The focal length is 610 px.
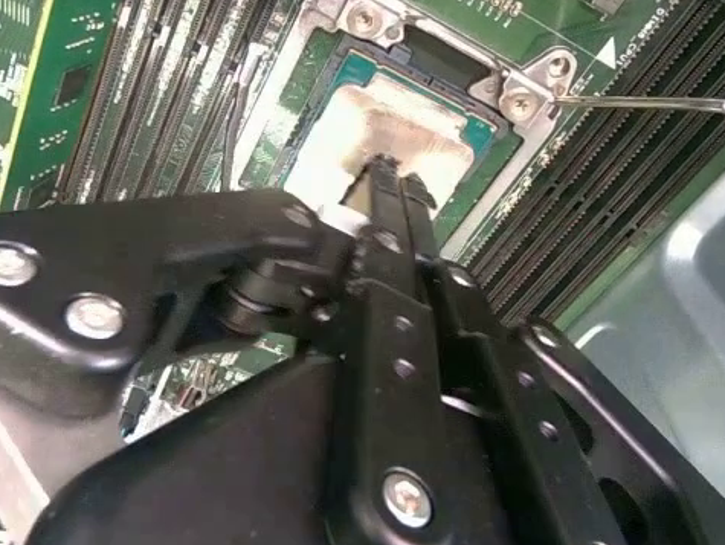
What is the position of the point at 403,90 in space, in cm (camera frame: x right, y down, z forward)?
(1.1, -4.7, 15.4)

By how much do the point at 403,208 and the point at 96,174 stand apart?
0.302ft

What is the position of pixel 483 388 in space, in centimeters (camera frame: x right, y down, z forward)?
(1.9, 1.8, 9.6)

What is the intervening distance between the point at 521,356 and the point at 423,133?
0.074 metres

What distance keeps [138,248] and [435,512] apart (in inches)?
1.99

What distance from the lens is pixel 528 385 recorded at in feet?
0.315

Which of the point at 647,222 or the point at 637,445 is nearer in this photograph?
the point at 637,445

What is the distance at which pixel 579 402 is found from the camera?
109mm

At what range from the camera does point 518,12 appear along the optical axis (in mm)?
148

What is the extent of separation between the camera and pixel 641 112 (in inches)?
6.45

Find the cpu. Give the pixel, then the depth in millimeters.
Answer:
(386, 118), 156 millimeters

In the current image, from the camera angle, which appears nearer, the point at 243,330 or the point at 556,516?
the point at 556,516

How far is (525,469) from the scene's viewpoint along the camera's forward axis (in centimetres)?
7.9

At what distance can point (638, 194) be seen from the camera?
0.180m

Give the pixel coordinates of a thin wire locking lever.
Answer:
(684,106)

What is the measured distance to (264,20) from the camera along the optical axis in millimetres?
148

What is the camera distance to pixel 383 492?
6.3 centimetres

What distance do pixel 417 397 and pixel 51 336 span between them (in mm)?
44

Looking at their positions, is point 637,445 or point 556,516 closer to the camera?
point 556,516
